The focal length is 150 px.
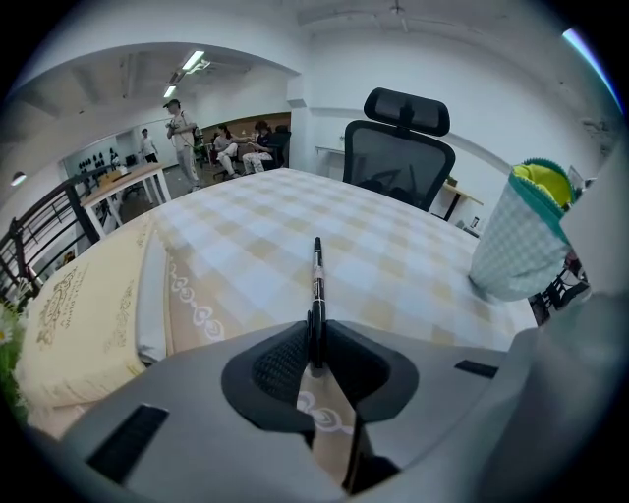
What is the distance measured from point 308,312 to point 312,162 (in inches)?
132.52

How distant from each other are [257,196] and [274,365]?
32.3 centimetres

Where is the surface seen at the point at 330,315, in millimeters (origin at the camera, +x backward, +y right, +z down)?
(-127, 15, 60)

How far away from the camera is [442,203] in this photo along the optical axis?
1979mm

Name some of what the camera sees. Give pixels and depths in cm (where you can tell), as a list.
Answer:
- thin black pen (317, 280): 15.0 cm
- pouch (521, 236)

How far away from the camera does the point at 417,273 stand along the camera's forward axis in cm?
17.6

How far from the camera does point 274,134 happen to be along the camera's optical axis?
2.304 metres

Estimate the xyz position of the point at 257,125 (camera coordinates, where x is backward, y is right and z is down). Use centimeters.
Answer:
(-212.5, -102.5, -225.3)

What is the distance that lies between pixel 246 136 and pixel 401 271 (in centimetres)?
443.1

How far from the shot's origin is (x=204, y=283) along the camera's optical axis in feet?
0.447

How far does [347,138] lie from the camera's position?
0.627 meters

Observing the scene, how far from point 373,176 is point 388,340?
72.9cm

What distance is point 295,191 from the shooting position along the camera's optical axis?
1.172ft

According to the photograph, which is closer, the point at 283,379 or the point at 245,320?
the point at 283,379

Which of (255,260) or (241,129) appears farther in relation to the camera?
(241,129)

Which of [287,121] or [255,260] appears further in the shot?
[287,121]

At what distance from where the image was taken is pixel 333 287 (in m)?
0.152

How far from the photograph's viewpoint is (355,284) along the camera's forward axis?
15.7 centimetres
